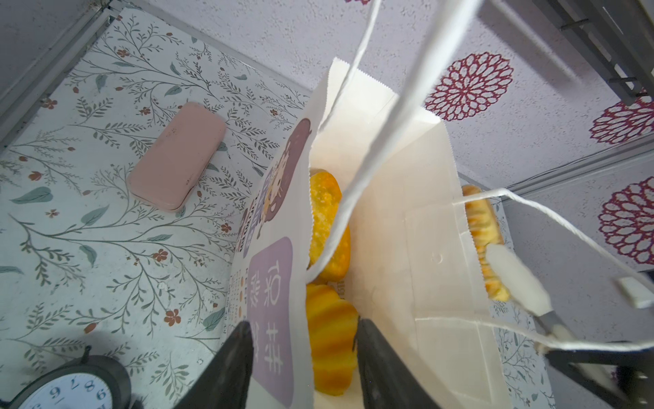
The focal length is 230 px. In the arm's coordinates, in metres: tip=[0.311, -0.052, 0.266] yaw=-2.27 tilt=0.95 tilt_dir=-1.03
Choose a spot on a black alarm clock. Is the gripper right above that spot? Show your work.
Black alarm clock: at (89, 382)
Going straight down, the gripper lands at: (306, 335)
Error right in the picture ≈ -0.120 m
Error up in the picture ≈ -0.050 m
Picture right, in the arm's axes = (cos(yaw), sin(yaw)) = (cos(-2.27), sin(-2.27)) = (-0.644, -0.765)
Picture up, in the arm's axes = (-sin(yaw), cos(yaw)) = (0.765, -0.644)
Move = error right × picture right + error up × picture up = -0.120 × (-0.644, -0.765) + (-0.050) × (0.765, -0.644) = (0.039, 0.124) m
Target = tip + move = (0.311, -0.052) + (0.039, 0.124) = (0.350, 0.072) m
Distance to move = √(0.039² + 0.124²) = 0.130 m
Lined up (within 0.02 m)? 0.130 ≥ 0.02, so no
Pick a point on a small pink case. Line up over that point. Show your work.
Small pink case: at (162, 179)
Going straight down, the gripper lands at: (306, 335)
Error right in the picture ≈ -0.105 m
Error up in the picture ≈ 0.161 m
Picture right, in the arm's axes = (cos(yaw), sin(yaw)) = (cos(-2.27), sin(-2.27)) = (-0.644, -0.765)
Picture up, in the arm's axes = (-sin(yaw), cos(yaw)) = (0.765, -0.644)
Move = error right × picture right + error up × picture up = -0.105 × (-0.644, -0.765) + 0.161 × (0.765, -0.644) = (0.191, -0.023) m
Target = tip + move = (0.311, -0.052) + (0.191, -0.023) = (0.502, -0.075) m
Distance to move = √(0.191² + (-0.023)²) = 0.192 m
Already lined up (within 0.02 m)? 0.192 ≥ 0.02, so no
